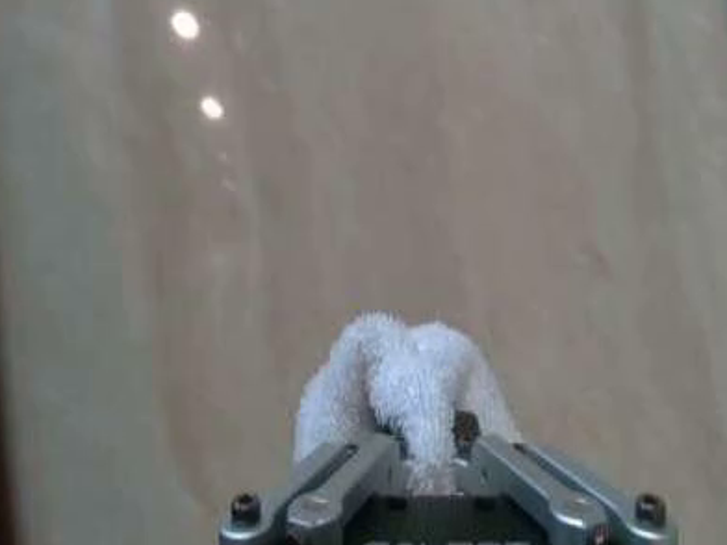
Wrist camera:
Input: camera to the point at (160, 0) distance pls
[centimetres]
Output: Roughly 35 cm.
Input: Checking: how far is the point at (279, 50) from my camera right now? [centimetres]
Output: Roughly 35 cm.
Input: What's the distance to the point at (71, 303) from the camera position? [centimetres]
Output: Roughly 33 cm.
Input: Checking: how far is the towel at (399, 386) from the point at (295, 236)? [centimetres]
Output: Roughly 16 cm.
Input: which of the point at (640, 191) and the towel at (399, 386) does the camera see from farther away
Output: The point at (640, 191).
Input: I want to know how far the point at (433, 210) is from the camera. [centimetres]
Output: Roughly 35 cm.
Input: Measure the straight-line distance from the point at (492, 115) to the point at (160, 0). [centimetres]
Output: Roughly 20 cm.
